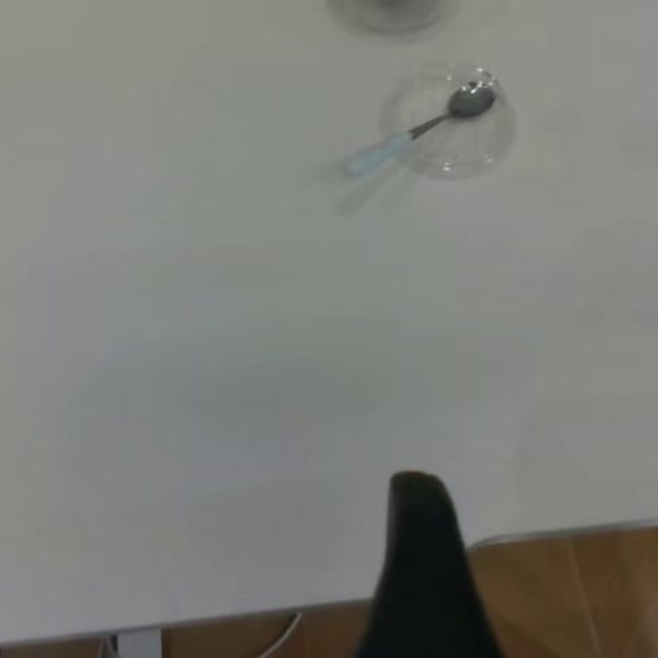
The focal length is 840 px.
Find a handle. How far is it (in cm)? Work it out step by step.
Location: (365, 163)
Edges: (349, 171), (412, 138)
Apparent size = sqrt((412 - 349)**2 + (171 - 138)**2) = 71 px
Physical size ~ 5.0 cm
Depth = focal length * physical size / apparent size = 840 * 5.0 / 71 = 59.2 cm
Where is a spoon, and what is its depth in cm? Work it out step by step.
Location: (474, 99)
Edges: (345, 165), (493, 89)
Apparent size = sqrt((493 - 345)**2 + (165 - 89)**2) = 166 px
Physical size ~ 11.9 cm
Depth = focal length * physical size / apparent size = 840 * 11.9 / 166 = 60.2 cm
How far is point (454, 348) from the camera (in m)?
0.506
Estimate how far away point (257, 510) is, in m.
0.467
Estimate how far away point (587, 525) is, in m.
0.460
